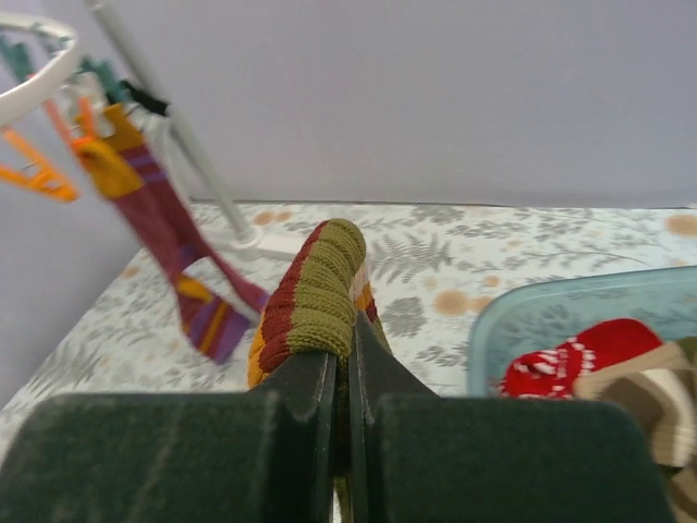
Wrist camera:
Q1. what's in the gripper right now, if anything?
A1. It's holding a piece of knitted fabric, pinched between the two dark fingers.

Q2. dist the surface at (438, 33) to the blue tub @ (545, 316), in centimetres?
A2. approx 34.8 cm

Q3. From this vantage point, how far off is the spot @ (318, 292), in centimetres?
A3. That's 11.6 cm.

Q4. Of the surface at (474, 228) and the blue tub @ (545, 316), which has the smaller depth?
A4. The closer one is the blue tub @ (545, 316).

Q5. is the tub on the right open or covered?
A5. It's open at the top.

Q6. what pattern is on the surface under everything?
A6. leaf and flower print on white

